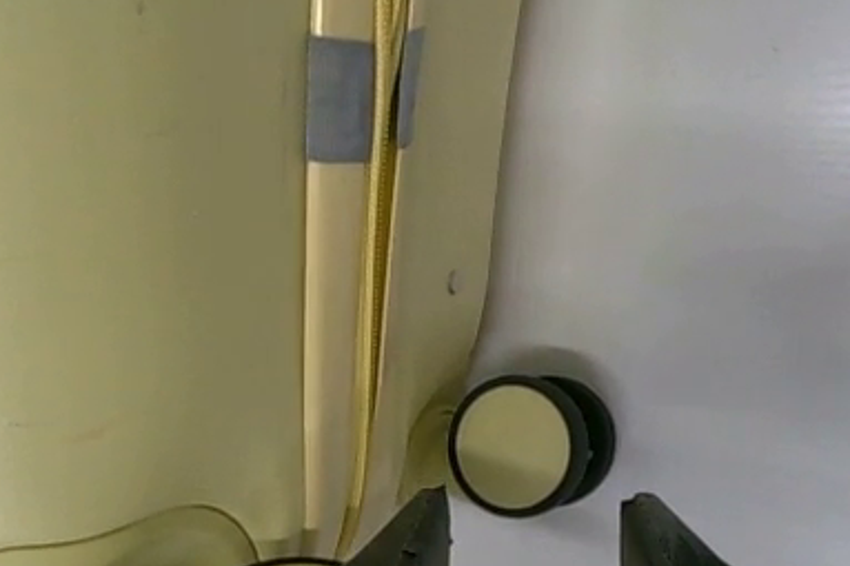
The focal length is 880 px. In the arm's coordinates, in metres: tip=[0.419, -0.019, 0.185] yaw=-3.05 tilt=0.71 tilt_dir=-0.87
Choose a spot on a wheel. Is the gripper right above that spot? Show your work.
Wheel: at (522, 447)
Going straight down, the gripper lands at: (776, 303)
Error right in the picture ≈ -0.080 m
Error up in the picture ≈ -0.053 m
Picture right, in the arm's axes = (cos(yaw), sin(yaw)) = (cos(-3.05), sin(-3.05)) = (-0.996, -0.091)
Picture up, in the arm's axes = (-sin(yaw), cos(yaw)) = (0.091, -0.996)
Move = error right × picture right + error up × picture up = -0.080 × (-0.996, -0.091) + (-0.053) × (0.091, -0.996) = (0.075, 0.060) m
Goal = tip + move = (0.419, -0.019) + (0.075, 0.060) = (0.494, 0.041) m
Length of the move = √(0.075² + 0.060²) = 0.096 m
Lined up (within 0.02 m)? 0.096 ≥ 0.02, so no
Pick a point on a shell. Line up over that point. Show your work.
Shell: at (69, 176)
Going straight down, the gripper lands at: (776, 303)
Error right in the picture ≈ -0.114 m
Error up in the picture ≈ 0.053 m
Picture right, in the arm's axes = (cos(yaw), sin(yaw)) = (cos(-3.05), sin(-3.05)) = (-0.996, -0.091)
Picture up, in the arm's axes = (-sin(yaw), cos(yaw)) = (0.091, -0.996)
Move = error right × picture right + error up × picture up = -0.114 × (-0.996, -0.091) + 0.053 × (0.091, -0.996) = (0.118, -0.042) m
Goal = tip + move = (0.419, -0.019) + (0.118, -0.042) = (0.537, -0.061) m
Length of the move = √(0.118² + (-0.042)²) = 0.125 m
Lined up before the move (within 0.02 m)? 0.125 ≥ 0.02, so no
